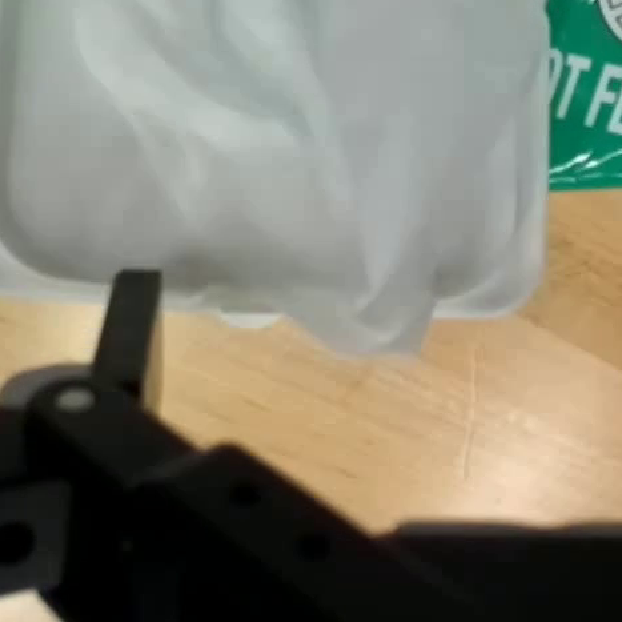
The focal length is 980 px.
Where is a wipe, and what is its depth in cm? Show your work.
Position in the image: (312, 21)
Edge pixels: (78, 40), (545, 44)
Span in the image = sqrt((545 - 78)^2 + (44 - 40)^2) = 467 px
Physical span: about 7.5 cm
Depth = focal length * physical span / span in the image = 980 * 7.5 / 467 = 15.7 cm
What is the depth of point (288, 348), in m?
0.27
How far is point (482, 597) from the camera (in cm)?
8.5
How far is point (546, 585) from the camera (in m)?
0.09
